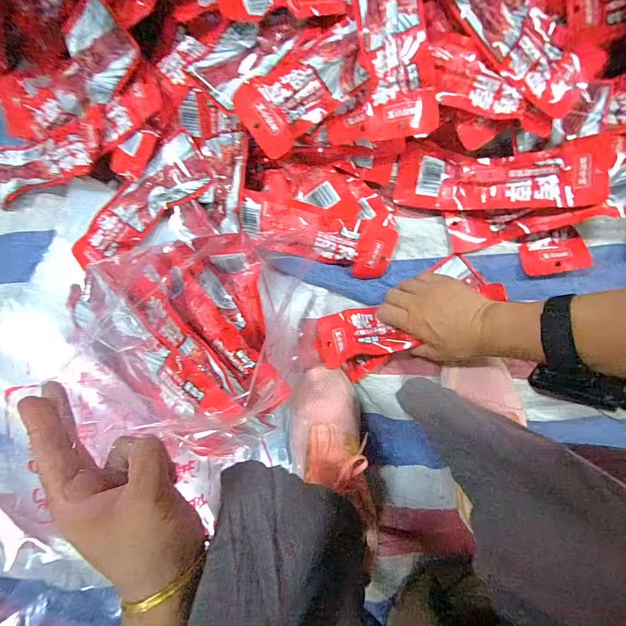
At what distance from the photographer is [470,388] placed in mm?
446

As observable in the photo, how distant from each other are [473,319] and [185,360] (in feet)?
1.035

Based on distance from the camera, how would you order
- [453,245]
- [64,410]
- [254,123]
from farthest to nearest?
[453,245]
[254,123]
[64,410]

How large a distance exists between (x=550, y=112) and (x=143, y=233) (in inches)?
20.76

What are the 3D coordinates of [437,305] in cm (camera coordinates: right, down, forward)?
(13.8, -0.9, 38.2)

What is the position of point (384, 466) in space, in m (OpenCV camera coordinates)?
(0.102, 0.217, 0.489)

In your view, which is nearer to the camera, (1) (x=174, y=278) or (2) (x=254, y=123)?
(2) (x=254, y=123)

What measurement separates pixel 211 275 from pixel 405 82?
0.312m

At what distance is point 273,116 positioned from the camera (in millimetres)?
373

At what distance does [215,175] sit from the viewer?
43.2cm

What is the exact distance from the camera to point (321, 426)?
43.2 cm

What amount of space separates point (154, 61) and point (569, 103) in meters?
0.487

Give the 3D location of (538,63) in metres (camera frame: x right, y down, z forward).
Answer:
(0.250, -0.277, 0.382)

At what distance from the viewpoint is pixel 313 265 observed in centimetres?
47.3

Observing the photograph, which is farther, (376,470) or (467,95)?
(376,470)

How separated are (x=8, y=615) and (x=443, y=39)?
0.918m

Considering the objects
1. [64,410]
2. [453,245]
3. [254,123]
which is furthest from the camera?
[453,245]

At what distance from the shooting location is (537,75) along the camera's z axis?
38.7 cm

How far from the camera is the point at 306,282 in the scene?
1.561 ft

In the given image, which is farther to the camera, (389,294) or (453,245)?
(453,245)

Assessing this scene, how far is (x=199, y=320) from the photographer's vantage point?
0.412 m

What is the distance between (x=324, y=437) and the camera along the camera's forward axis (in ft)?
1.398

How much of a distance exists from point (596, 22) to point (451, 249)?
0.916ft
